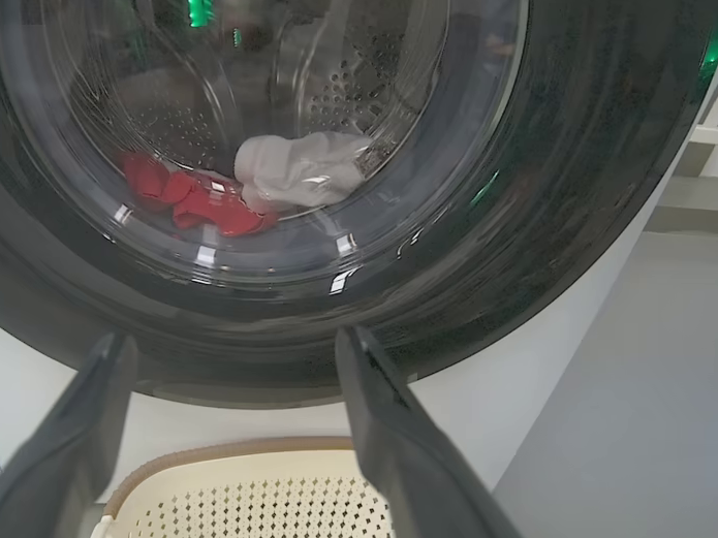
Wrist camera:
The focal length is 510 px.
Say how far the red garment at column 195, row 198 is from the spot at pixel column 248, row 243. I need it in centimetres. Roughly 5.3 centimetres.
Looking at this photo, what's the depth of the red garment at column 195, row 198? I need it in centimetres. Roughly 36.7 centimetres.
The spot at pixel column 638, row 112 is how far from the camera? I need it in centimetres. Roughly 29.9 centimetres.
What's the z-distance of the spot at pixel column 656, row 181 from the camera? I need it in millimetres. Roughly 321 millimetres.
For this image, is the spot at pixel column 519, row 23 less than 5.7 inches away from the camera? No.
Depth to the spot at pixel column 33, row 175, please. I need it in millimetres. Roughly 267 millimetres.
